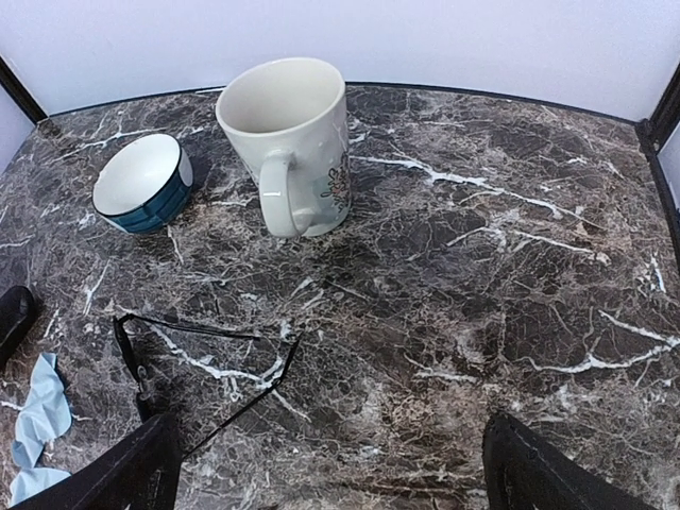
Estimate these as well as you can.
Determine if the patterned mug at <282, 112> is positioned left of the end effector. Yes
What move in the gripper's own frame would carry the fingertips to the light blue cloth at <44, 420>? Left 0.295 m, down 0.181 m, forward 0.106 m
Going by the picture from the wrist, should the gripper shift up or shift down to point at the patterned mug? Up
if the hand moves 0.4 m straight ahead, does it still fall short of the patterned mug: No
